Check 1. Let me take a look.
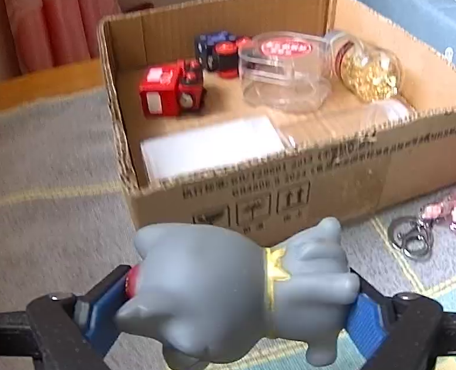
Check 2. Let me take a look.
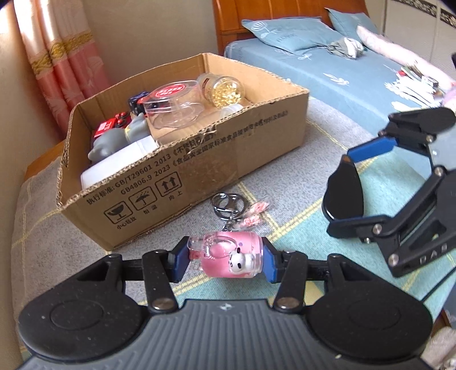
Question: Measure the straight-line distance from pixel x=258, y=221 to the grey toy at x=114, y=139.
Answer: 16.9 centimetres

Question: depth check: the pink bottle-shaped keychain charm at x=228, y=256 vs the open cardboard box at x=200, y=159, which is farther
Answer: The open cardboard box

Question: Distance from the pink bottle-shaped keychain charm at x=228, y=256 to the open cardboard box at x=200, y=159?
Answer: 8.2 centimetres

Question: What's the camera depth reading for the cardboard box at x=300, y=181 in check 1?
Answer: 24.0 centimetres

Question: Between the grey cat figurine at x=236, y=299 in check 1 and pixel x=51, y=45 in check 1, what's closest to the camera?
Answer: The grey cat figurine at x=236, y=299 in check 1

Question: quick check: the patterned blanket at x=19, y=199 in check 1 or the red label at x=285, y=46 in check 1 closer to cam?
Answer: The patterned blanket

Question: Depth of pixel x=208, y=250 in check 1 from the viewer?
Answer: 12.9 centimetres

